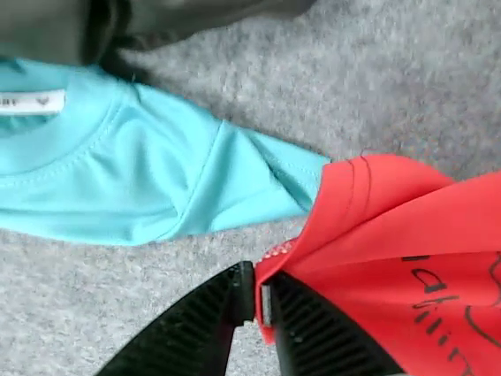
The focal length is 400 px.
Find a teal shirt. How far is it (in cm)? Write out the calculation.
Pixel: (132, 165)
Edge pixels: (149, 241), (165, 93)
Size in pixels = √((165 - 149)² + (241 - 93)²) = 149 px
Actual size ≈ 7.6 cm
Distance = focal length · actual size / size in pixels = 400 · 7.6 / 149 = 20.4 cm
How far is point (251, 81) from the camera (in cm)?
19.7
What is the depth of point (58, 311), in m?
0.254
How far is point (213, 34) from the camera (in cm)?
18.9
